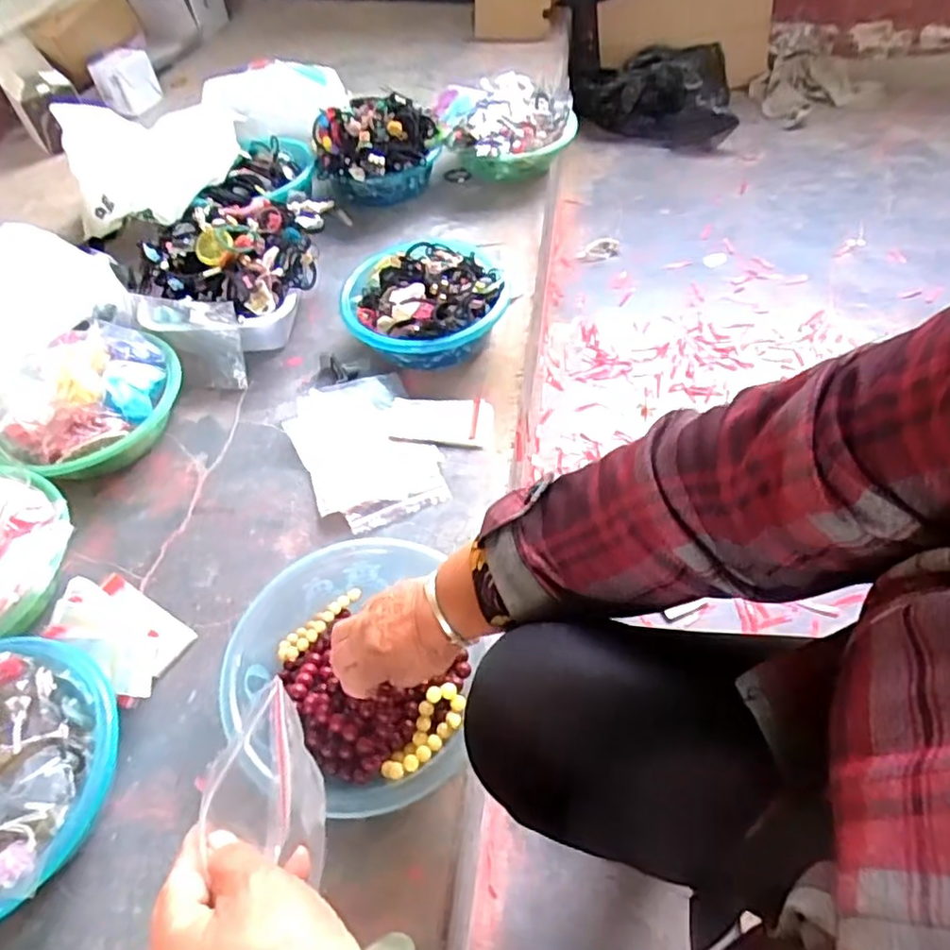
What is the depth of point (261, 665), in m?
0.531
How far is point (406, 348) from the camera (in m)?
0.835
